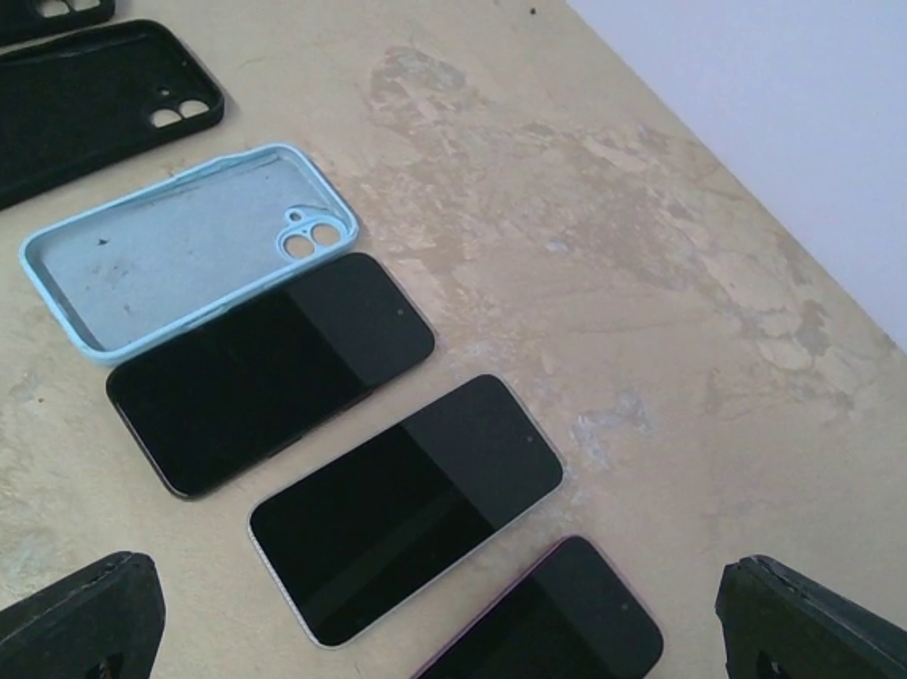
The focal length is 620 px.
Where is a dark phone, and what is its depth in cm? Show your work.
Position in the image: (222, 395)
Endpoints: (139, 443), (400, 292)
Span in pixels = sqrt((400 - 139)**2 + (443 - 292)**2) = 302 px
Physical span ~ 14.6 cm
Depth = focal length * physical span / span in pixels = 620 * 14.6 / 302 = 30.0 cm
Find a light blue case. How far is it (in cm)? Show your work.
Position in the image: (144, 267)
Endpoints: (51, 310), (324, 179)
Span in pixels = sqrt((324 - 51)**2 + (310 - 179)**2) = 303 px
Physical span ~ 15.4 cm
Depth = focal length * physical span / span in pixels = 620 * 15.4 / 303 = 31.5 cm
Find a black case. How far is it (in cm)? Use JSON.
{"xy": [29, 119], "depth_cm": 31.1}
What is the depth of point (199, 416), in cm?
27.4
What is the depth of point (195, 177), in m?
0.324
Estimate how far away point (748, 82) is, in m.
0.432
